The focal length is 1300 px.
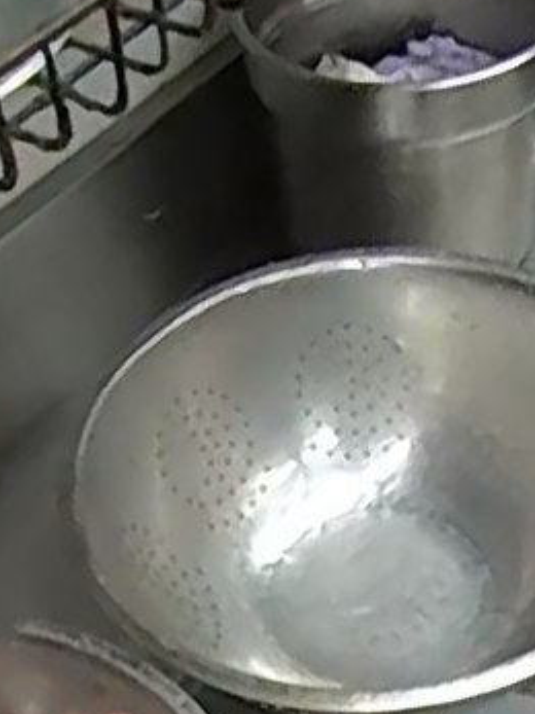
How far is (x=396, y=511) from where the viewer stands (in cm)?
82.2

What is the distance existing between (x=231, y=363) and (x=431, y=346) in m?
0.124

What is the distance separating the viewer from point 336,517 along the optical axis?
2.741 ft

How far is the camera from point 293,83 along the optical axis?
2.899 feet

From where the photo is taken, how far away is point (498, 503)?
77.5cm

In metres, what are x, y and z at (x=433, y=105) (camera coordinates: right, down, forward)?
(0.112, -0.169, 0.896)

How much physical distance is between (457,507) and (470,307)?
122 millimetres

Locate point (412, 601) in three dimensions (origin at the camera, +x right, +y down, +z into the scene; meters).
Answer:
(0.087, 0.147, 0.774)

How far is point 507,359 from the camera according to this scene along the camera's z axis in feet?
2.536

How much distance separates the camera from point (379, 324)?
837 mm

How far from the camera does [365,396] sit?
2.773 feet

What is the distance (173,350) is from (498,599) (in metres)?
0.243

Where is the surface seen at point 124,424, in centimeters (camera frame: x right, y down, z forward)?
(-8.3, 4.0, 75.8)

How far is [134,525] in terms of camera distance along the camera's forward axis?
2.460 feet

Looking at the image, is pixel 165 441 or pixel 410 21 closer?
pixel 165 441

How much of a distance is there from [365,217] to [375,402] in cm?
14.9

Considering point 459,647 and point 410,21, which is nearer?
point 459,647

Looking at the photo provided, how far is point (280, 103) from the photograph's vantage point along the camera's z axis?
0.901 metres

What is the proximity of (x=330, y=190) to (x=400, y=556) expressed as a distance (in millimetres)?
273

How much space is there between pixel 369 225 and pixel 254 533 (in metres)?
0.244

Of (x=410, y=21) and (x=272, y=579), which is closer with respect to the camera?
(x=272, y=579)
